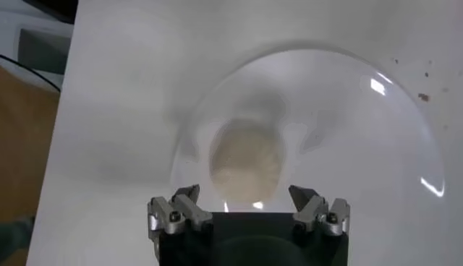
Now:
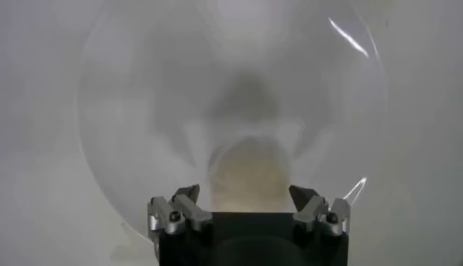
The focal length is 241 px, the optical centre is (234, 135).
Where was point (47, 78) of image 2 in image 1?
[147, 134]
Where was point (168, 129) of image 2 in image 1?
[243, 193]
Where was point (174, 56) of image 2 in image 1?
[259, 131]
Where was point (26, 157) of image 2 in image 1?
[116, 199]
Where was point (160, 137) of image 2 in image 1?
[234, 200]
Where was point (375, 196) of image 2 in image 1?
out of view
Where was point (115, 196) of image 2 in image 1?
hidden
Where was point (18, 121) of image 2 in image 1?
[116, 167]
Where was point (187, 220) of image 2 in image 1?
on the gripper
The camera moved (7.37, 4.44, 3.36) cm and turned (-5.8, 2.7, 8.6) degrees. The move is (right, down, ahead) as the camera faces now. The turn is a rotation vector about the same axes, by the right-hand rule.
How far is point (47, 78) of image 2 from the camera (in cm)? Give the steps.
Same point in image 1: (147, 134)
Lens distortion: small
Without the rotation = (147, 134) rotated by (5.8, -2.7, -8.6) degrees = (133, 124)
Shift in x = 133 − 47 = 86 px
Pixels from centre = 133 − 234 = -101 px
Depth = (focal length × move right − pixels from centre × move ahead) ÷ shift = (241 × 7.37 − (-101) × 3.36) ÷ 86 = (1776.17 − (-339.36)) ÷ 86 = 2115.53 ÷ 86 = 24.6 cm
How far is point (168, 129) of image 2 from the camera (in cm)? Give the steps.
Same point in image 1: (243, 193)
Lens distortion: small
Without the rotation = (243, 193) rotated by (5.8, -2.7, -8.6) degrees = (238, 167)
Shift in x = 238 − 168 = 70 px
Pixels from centre = 238 − 234 = 4 px
Depth = (focal length × move right − pixels from centre × move ahead) ÷ shift = (241 × 7.37 − 4 × 3.36) ÷ 70 = (1776.17 − 13.44) ÷ 70 = 1762.73 ÷ 70 = 25.2 cm
